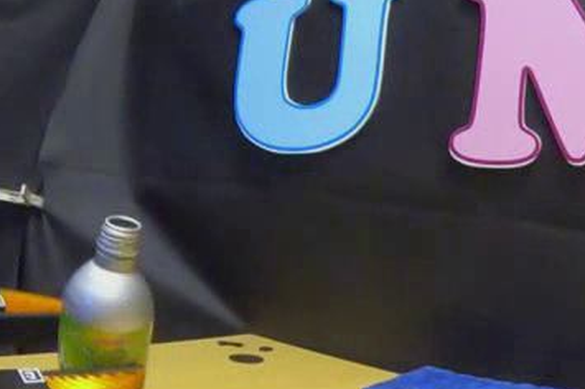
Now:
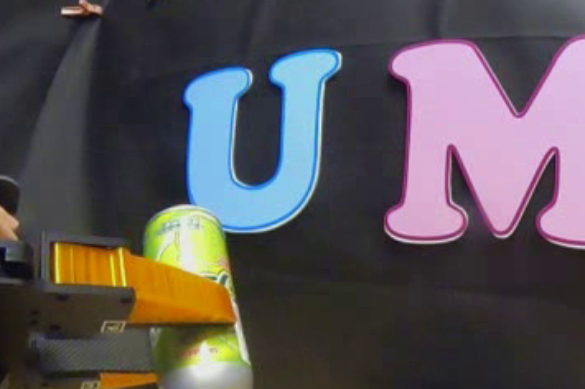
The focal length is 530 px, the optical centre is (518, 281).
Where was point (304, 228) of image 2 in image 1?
[360, 149]
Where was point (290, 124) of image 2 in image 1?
[351, 43]
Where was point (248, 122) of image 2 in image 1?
[304, 42]
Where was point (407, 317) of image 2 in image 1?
[467, 249]
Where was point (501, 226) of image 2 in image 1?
[577, 153]
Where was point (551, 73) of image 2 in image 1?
out of view
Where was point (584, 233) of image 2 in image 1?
out of view
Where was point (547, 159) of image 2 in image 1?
out of view
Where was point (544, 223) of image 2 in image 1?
out of view
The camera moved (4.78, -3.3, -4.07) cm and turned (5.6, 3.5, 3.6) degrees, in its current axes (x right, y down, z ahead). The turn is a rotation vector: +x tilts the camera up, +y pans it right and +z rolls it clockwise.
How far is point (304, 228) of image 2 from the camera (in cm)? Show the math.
Same point in image 1: (360, 149)
Lens distortion: too large to triangulate
Estimated depth ~ 79.2 cm
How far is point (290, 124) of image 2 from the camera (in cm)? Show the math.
Same point in image 1: (351, 43)
Lens distortion: too large to triangulate
Estimated depth ~ 78.5 cm
